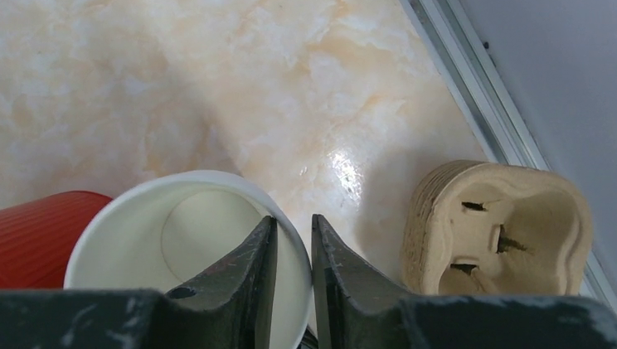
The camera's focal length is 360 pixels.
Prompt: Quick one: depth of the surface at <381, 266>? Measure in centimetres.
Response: 29.1

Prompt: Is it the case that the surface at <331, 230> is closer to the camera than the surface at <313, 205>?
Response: yes

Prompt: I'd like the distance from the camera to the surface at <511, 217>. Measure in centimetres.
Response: 25.6

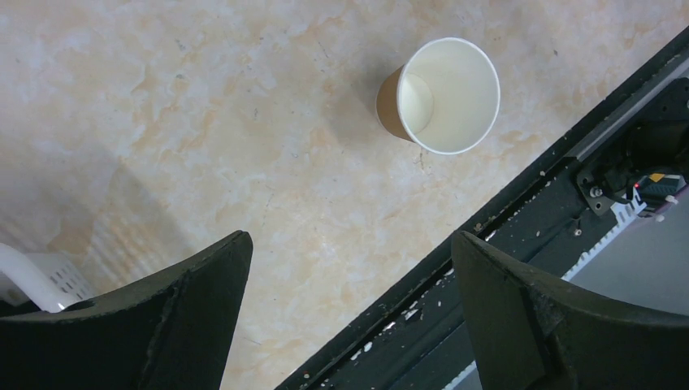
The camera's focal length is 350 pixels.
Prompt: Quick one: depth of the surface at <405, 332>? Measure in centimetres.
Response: 40.0

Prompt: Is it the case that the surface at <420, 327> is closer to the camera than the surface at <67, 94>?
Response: no

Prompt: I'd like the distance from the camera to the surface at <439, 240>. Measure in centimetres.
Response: 39.4

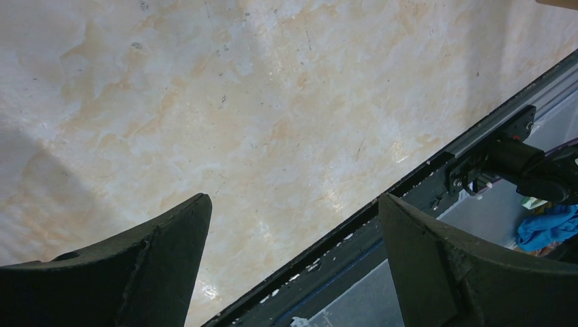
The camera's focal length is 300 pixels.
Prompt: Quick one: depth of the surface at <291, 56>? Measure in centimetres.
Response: 24.2

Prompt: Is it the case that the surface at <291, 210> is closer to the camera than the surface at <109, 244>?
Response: no

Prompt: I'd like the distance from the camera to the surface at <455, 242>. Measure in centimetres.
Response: 8.4

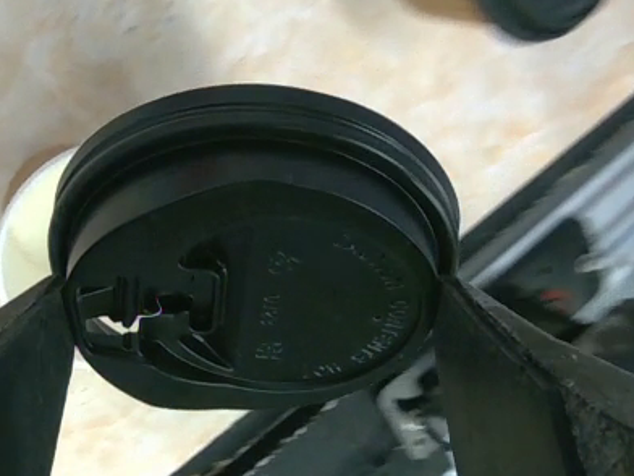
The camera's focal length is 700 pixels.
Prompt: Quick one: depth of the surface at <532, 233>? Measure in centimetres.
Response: 49.8

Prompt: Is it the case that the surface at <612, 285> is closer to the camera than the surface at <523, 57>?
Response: no

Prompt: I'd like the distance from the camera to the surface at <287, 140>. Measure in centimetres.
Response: 12.5

